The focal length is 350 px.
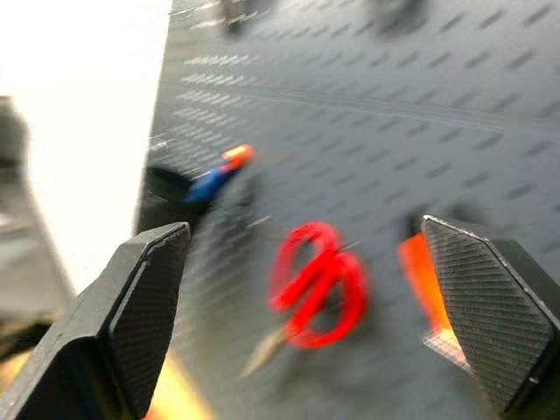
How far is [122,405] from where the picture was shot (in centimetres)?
6.6

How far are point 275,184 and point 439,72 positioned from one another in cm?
18.4

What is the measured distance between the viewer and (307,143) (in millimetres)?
334

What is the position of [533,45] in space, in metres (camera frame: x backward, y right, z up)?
(-0.203, 0.153, 0.097)

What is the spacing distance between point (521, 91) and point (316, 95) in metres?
0.17

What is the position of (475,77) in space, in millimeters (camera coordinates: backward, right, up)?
(-225, 132, 87)

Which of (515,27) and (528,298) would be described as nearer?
(528,298)

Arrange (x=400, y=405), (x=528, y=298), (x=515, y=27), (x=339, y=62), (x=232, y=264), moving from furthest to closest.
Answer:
(x=232, y=264), (x=339, y=62), (x=400, y=405), (x=515, y=27), (x=528, y=298)

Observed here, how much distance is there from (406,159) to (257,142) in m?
0.18

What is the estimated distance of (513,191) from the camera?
20.5 centimetres

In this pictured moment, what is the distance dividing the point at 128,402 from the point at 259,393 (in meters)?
0.36

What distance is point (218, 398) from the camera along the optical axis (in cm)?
44.3

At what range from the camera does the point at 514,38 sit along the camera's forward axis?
0.689 ft

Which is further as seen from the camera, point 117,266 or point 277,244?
point 277,244

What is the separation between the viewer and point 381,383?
262 mm

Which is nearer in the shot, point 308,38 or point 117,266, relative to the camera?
point 117,266

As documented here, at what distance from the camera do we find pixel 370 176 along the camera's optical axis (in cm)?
28.0

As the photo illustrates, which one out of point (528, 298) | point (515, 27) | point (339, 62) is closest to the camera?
point (528, 298)

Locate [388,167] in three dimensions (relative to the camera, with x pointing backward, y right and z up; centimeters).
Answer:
(-26.8, 8.8, 3.2)

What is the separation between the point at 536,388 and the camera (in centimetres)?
6.3

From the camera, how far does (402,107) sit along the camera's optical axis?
262 millimetres

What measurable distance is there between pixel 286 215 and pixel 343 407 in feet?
0.59

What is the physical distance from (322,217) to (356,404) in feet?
0.52
